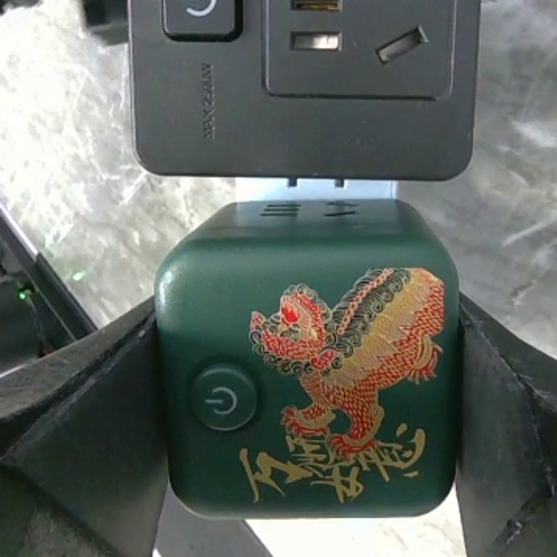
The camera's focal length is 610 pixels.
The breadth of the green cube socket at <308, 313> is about 5.4 centimetres.
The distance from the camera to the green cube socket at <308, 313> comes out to 10.7 centimetres.
